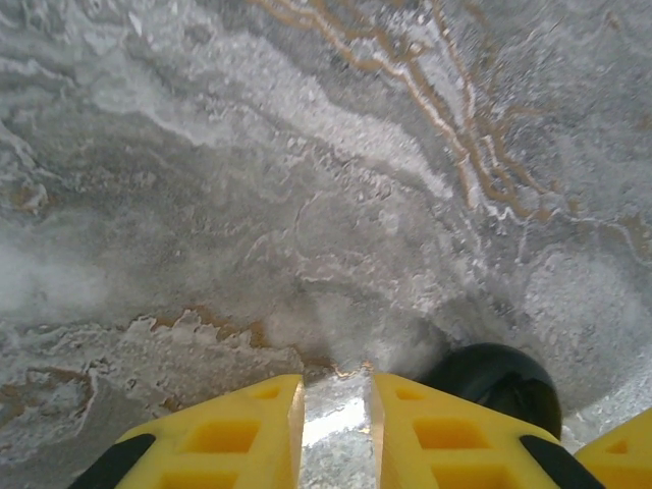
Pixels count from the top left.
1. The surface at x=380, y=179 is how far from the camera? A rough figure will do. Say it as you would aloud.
ten centimetres
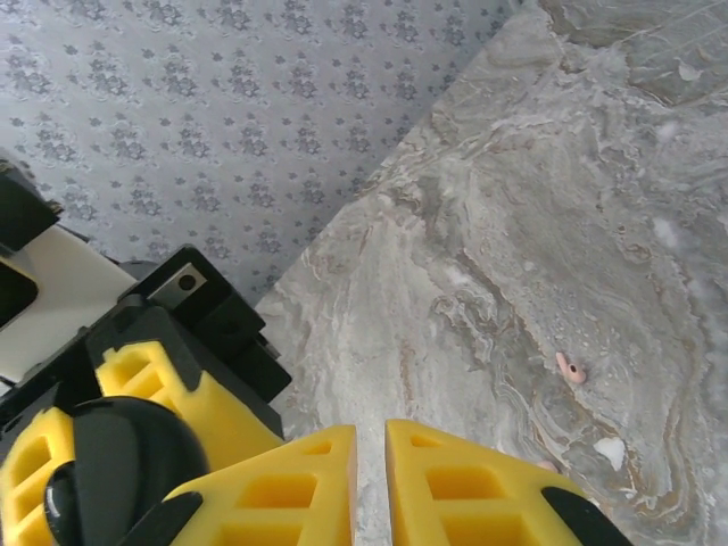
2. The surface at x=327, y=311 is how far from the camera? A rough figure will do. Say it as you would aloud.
sixty-one centimetres
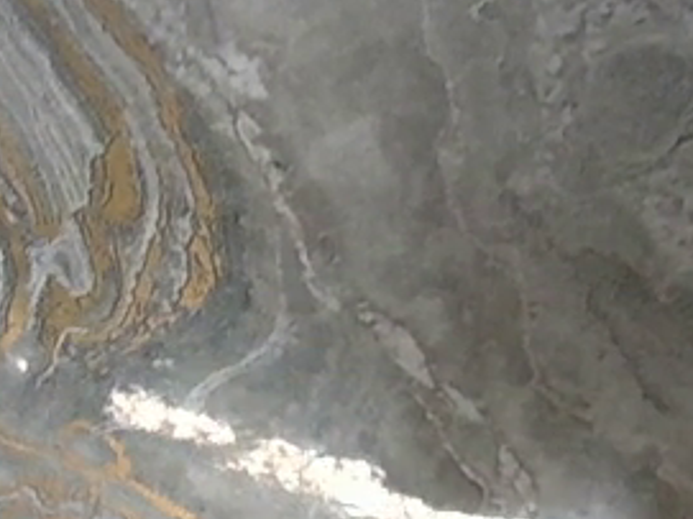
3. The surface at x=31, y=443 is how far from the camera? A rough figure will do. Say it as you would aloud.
thirteen centimetres
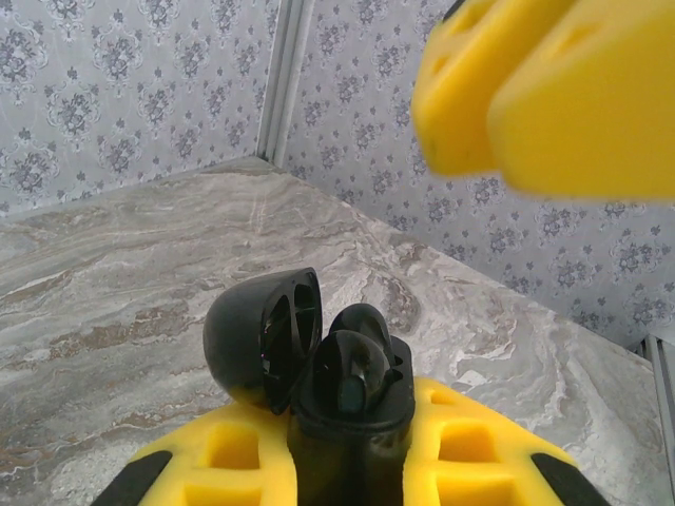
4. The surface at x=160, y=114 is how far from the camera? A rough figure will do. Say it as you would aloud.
sixty centimetres
